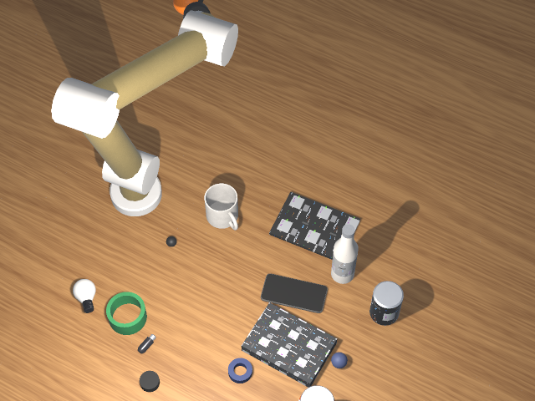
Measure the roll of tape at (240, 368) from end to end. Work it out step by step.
Real size ≈ 6.2 cm
Opposite edges: (240, 357), (240, 383)
Size in the image = 383 − 357 = 26 px
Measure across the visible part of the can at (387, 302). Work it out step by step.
Real size ≈ 7.0 cm
Opposite edges: (372, 299), (400, 306)
Size in the image = √((400 − 372)² + (306 − 299)²) = 29 px
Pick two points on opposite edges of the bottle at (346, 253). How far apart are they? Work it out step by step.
Real size ≈ 5.5 cm
Opposite edges: (334, 252), (356, 255)
Size in the image = √((356 − 334)² + (255 − 252)²) = 22 px
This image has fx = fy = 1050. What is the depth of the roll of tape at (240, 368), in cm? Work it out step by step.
Depth = focal length × real size ÷ size in the image = 1050 × 6.2 ÷ 26 = 250.4 cm
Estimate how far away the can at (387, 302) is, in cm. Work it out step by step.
Depth = focal length × real size ÷ size in the image = 1050 × 7.0 ÷ 29 = 253.4 cm
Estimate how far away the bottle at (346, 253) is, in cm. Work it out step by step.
Depth = focal length × real size ÷ size in the image = 1050 × 5.5 ÷ 22 = 262.5 cm
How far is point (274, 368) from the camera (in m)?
2.562
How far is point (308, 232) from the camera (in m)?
2.745
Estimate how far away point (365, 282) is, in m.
2.682
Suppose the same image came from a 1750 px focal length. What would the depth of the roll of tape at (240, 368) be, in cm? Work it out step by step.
Depth = focal length × real size ÷ size in the image = 1750 × 6.2 ÷ 26 = 417.3 cm
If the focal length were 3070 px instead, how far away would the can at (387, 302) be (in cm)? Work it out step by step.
Depth = focal length × real size ÷ size in the image = 3070 × 7.0 ÷ 29 = 741.0 cm
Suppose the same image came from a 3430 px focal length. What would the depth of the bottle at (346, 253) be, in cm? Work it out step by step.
Depth = focal length × real size ÷ size in the image = 3430 × 5.5 ÷ 22 = 857.5 cm
